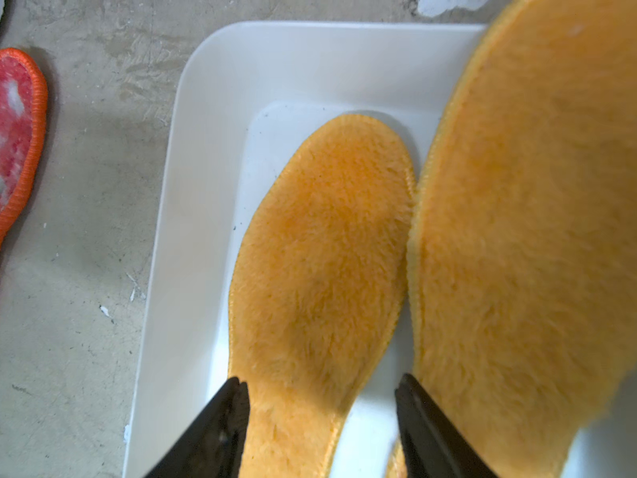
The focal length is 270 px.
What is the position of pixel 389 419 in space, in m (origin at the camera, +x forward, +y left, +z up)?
(0.123, -0.032, -0.077)

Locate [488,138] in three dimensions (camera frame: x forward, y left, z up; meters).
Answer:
(0.088, -0.056, 0.031)

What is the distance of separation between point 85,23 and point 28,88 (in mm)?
51

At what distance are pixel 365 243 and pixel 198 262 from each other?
77 mm

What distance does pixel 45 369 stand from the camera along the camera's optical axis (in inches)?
6.72

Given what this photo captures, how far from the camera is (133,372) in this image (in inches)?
6.17

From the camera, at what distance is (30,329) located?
17.4 cm

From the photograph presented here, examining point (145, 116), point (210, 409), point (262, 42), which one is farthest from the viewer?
point (145, 116)

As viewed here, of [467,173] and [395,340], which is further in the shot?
[395,340]

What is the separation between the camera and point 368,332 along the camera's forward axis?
0.113m

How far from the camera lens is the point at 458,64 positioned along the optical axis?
0.098 meters

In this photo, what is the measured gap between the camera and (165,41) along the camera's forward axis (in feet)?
0.505

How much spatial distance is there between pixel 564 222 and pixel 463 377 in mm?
58

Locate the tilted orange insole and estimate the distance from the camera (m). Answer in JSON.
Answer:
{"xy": [557, 206], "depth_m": 0.087}

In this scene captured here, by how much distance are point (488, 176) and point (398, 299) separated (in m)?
0.054

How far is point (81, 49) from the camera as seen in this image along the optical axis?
16.7cm

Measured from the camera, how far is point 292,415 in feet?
0.391

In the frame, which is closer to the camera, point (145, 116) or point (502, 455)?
point (502, 455)

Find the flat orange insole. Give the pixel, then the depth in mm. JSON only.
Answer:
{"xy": [323, 249], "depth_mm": 118}

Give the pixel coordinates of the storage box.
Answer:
(207, 124)
